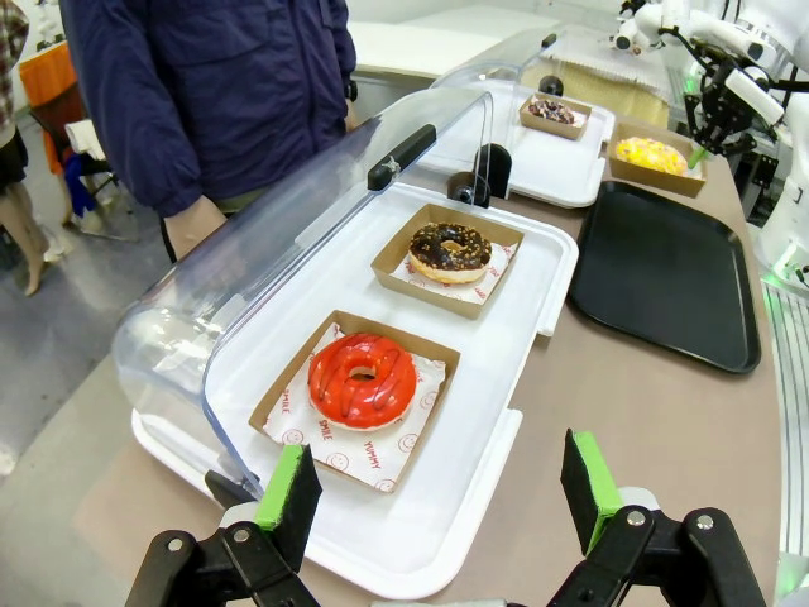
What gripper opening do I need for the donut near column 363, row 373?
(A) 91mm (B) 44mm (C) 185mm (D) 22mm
(A)
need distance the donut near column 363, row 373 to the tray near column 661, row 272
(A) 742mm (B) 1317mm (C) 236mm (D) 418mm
(D)
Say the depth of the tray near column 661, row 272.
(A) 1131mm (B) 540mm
(B)
